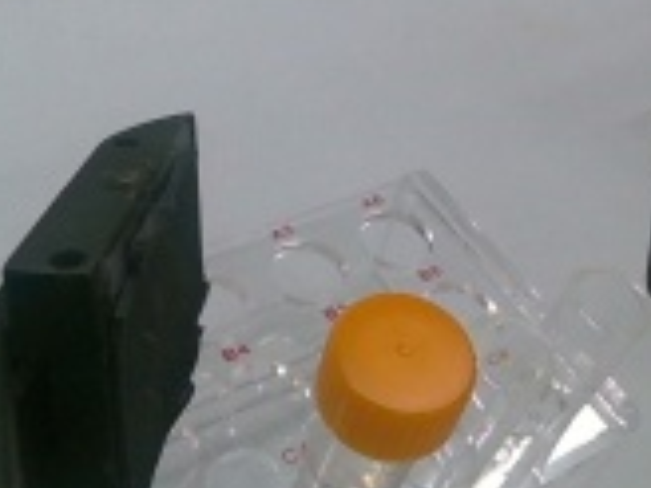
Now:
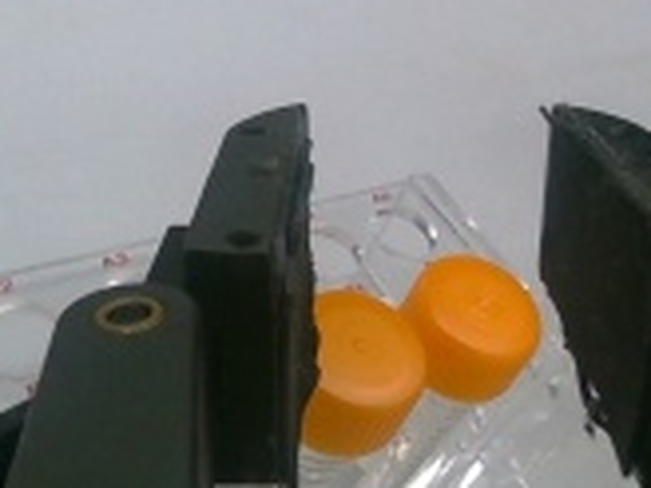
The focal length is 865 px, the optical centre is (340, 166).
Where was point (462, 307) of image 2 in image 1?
[376, 354]
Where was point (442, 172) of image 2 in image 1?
[482, 148]
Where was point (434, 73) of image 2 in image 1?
[474, 40]
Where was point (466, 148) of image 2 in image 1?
[509, 119]
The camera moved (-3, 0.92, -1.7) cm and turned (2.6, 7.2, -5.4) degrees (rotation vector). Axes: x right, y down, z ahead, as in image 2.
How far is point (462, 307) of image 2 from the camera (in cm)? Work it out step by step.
In image 1: (376, 354)
Lens distortion: small
With the camera's turn undone = (376, 354) rotated by (-2.6, -7.2, 5.4) degrees = (247, 394)
Parallax in x = 247 - 462 = -215 px
Pixels from centre = 247 - 340 = -93 px
Depth = (focal length * move right - pixels from centre * move ahead) / parallax = (865 * (-3) - (-93) * (-1.7)) / (-215) = (-2595 - 158.1) / (-215) = -2753.1 / (-215) = 12.8 cm
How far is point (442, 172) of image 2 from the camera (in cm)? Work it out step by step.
In image 1: (482, 148)
Lens distortion: small
With the camera's turn undone = (482, 148) rotated by (-2.6, -7.2, 5.4) degrees = (371, 195)
Parallax in x = 371 - 442 = -71 px
Pixels from centre = 371 - 340 = 31 px
Depth = (focal length * move right - pixels from centre * move ahead) / parallax = (865 * (-3) - 31 * (-1.7)) / (-71) = (-2595 - (-52.7)) / (-71) = -2542.3 / (-71) = 35.8 cm
